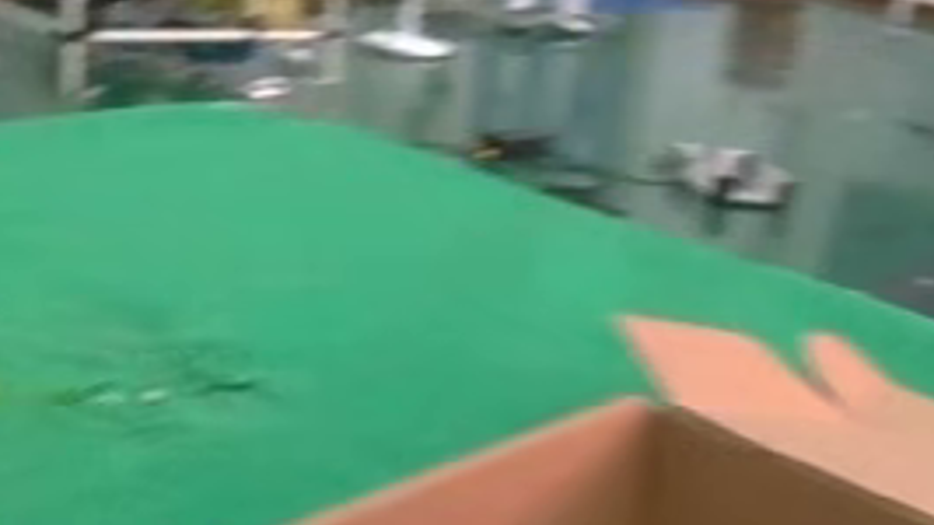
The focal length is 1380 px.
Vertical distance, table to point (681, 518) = 2 cm.
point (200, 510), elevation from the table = 0 cm.
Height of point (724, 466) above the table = 4 cm.
